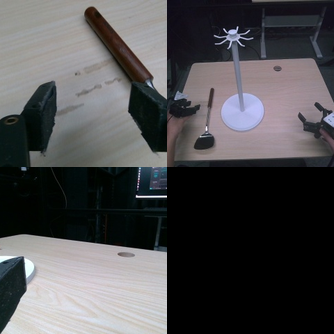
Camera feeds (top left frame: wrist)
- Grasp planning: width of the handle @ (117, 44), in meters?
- That'd be about 0.018 meters.
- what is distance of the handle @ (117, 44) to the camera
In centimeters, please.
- Its depth is about 16.8 centimeters.
